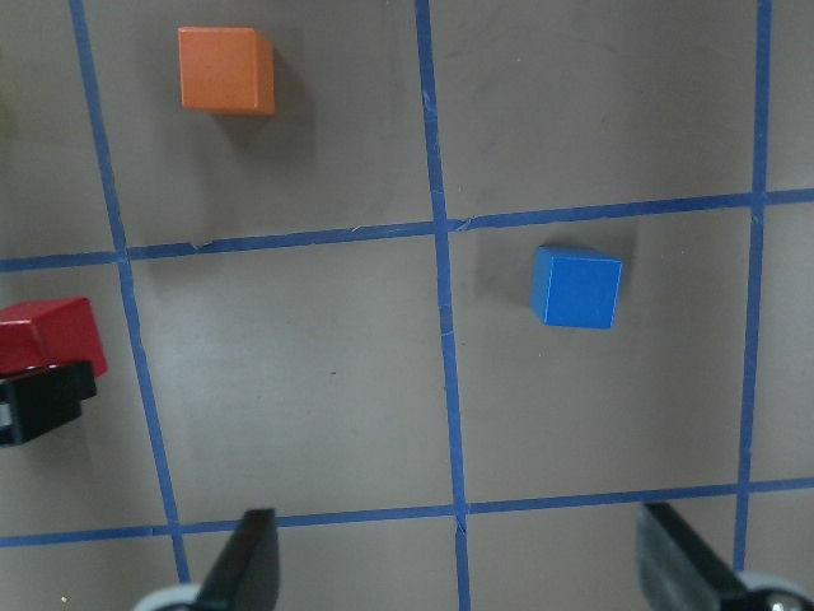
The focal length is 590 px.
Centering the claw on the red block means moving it 226 mm to the left and 20 mm up.
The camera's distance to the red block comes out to 354 mm.
